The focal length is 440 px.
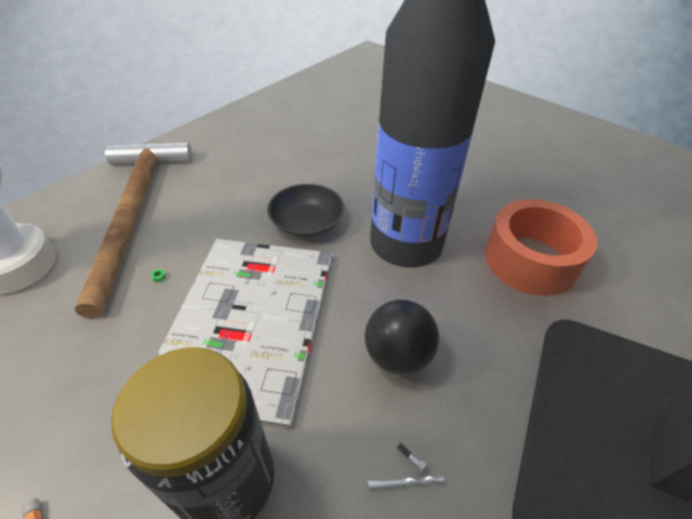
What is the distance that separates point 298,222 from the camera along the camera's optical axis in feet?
1.76

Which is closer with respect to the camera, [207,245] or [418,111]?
[418,111]

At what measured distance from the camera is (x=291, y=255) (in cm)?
48.9

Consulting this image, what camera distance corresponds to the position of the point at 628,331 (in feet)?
1.44

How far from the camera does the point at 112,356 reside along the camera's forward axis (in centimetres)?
41.1

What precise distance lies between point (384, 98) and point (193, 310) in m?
0.27

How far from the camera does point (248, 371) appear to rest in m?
0.39

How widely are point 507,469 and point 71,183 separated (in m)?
0.62

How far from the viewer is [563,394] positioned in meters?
0.38

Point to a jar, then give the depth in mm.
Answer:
(195, 436), 223 mm

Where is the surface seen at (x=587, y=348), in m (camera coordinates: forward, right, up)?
(0.412, 0.229, -0.084)

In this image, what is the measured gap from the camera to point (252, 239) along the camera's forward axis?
520 millimetres

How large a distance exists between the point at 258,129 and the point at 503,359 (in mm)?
499

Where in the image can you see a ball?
(401, 337)

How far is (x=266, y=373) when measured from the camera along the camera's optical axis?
390 mm

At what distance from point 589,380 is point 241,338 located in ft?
1.05

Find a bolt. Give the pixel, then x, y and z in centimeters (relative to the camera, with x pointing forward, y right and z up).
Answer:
[413, 458], at (34.4, 5.3, -15.8)

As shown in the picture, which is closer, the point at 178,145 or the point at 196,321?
the point at 196,321

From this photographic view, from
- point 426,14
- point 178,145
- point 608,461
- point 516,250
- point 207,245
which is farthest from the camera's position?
point 178,145

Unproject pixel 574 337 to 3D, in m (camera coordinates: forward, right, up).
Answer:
(0.420, 0.220, -0.076)
